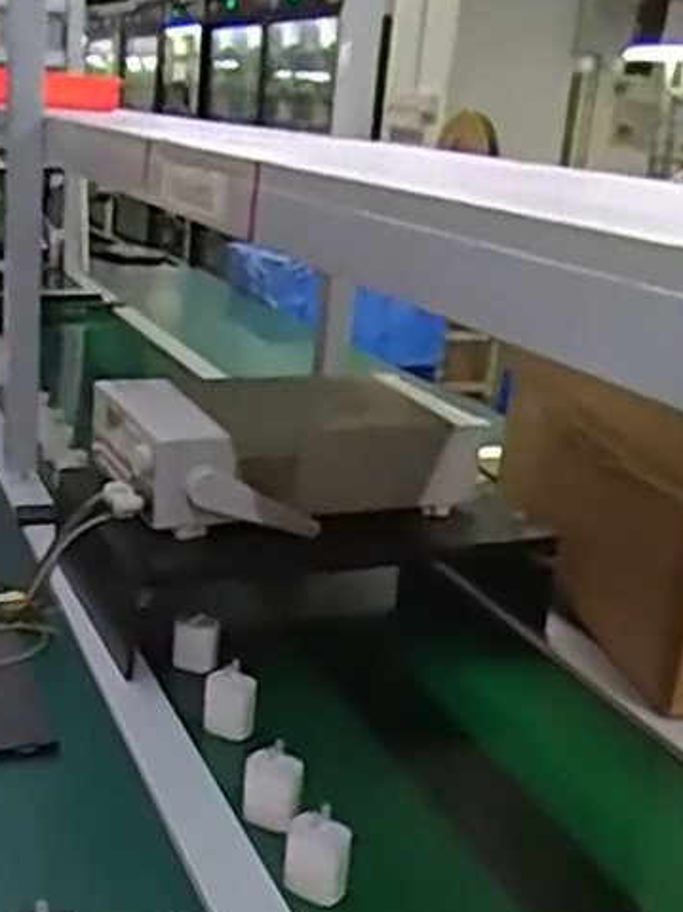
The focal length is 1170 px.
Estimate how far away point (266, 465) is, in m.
1.15
